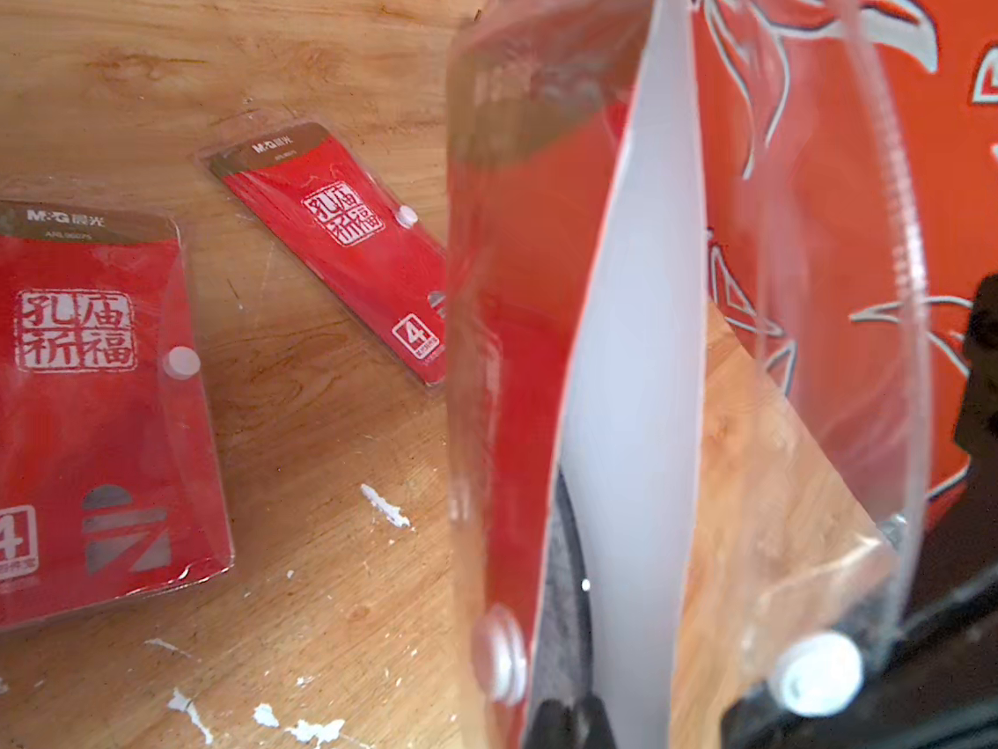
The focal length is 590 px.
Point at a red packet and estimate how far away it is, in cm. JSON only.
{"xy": [80, 461], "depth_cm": 21.4}
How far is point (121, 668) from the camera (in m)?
0.202
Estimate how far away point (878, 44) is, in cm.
48.3
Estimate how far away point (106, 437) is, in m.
0.223
